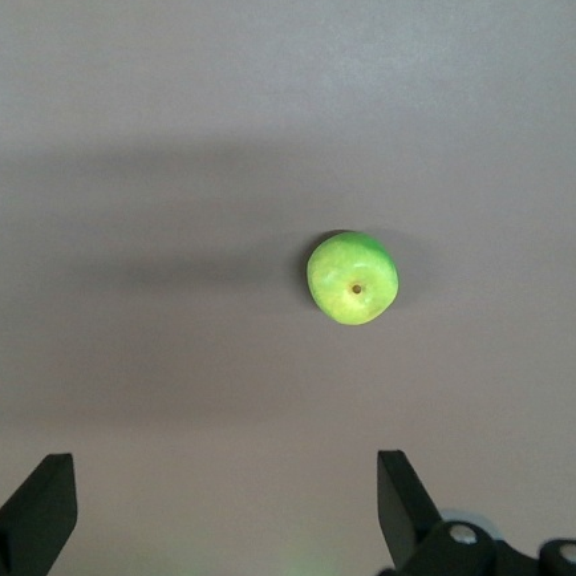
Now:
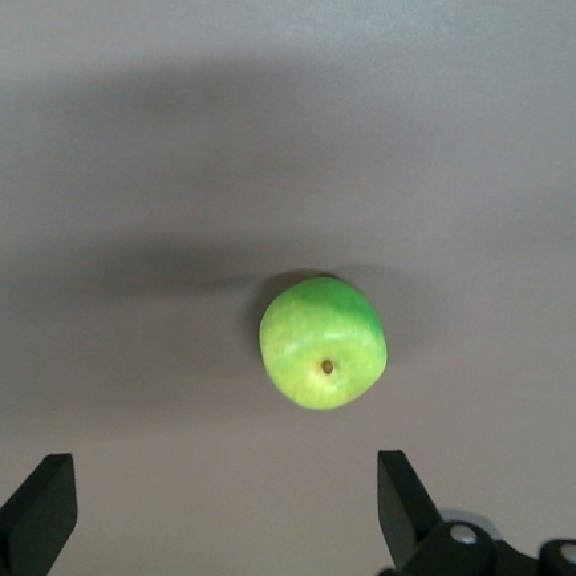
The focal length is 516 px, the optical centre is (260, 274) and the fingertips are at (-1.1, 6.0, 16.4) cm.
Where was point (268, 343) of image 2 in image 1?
[316, 270]
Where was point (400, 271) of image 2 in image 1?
[408, 232]
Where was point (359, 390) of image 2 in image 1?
[378, 309]
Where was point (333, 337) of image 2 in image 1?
[363, 265]
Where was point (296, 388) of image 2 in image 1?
[334, 302]
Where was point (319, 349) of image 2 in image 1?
[353, 273]
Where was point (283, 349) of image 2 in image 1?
[327, 273]
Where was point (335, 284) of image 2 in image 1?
[363, 234]
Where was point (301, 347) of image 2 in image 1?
[341, 271]
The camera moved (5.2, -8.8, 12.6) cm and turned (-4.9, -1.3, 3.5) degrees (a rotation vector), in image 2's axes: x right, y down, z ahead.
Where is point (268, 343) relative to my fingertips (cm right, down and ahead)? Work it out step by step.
Same point in image 1: (316, 270)
Lens distortion: small
With the camera's turn undone = (316, 270) rotated by (4.9, 1.3, -3.5) degrees = (326, 222)
Disparity in y = 222 - 343 = -121 px
Pixels from centre = 222 - 274 = -52 px
Depth = (focal length * move down - pixels from centre * move ahead) / disparity = (516 * (-8.8) - (-52) * 12.6) / (-121) = (-4540.8 - (-655.2)) / (-121) = -3885.6 / (-121) = 32.1 cm
Right of the camera = (x - centre x) * depth / focal length = (268 - 260) * 32.1 / 516 = 0.5 cm
Down from the camera = (y - centre y) * depth / focal length = (343 - 274) * 32.1 / 516 = 4.3 cm
Offset = (right, down, depth) - fingertips = (0.5, 4.3, 32.1) - (-1.1, 6.0, 16.4) = (1.6, -1.7, 15.7) cm
Between the fingers? no
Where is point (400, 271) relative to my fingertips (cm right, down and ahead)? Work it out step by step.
Same point in image 1: (408, 232)
Lens distortion: small
With the camera's turn undone = (408, 232) rotated by (4.9, 1.3, -3.5) degrees = (418, 177)
Disparity in y = 177 - 271 = -94 px
Pixels from centre = 177 - 274 = -97 px
Depth = (focal length * move down - pixels from centre * move ahead) / disparity = (516 * (-8.8) - (-97) * 12.6) / (-94) = (-4540.8 - (-1222.2)) / (-94) = -3318.6 / (-94) = 35.3 cm
Right of the camera = (x - centre x) * depth / focal length = (400 - 260) * 35.3 / 516 = 9.6 cm
Down from the camera = (y - centre y) * depth / focal length = (271 - 274) * 35.3 / 516 = -0.2 cm
Offset = (right, down, depth) - fingertips = (9.6, -0.2, 35.3) - (-1.1, 6.0, 16.4) = (10.7, -6.2, 18.9) cm
Between the fingers? no
